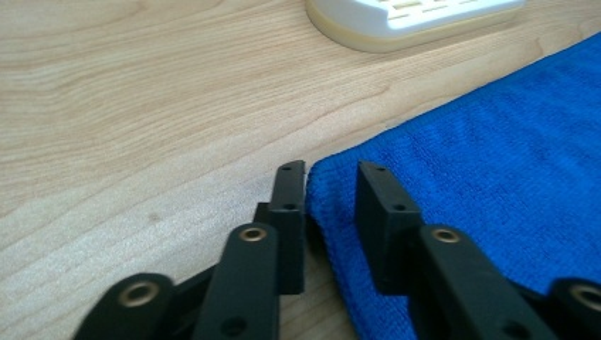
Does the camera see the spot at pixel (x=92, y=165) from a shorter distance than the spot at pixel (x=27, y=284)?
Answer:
No.
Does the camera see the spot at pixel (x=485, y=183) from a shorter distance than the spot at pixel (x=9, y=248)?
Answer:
No.
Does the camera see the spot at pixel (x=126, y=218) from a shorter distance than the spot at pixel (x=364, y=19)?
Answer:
Yes.
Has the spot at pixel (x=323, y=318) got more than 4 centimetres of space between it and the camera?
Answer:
Yes.
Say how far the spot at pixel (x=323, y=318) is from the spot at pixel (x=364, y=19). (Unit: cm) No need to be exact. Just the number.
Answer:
14
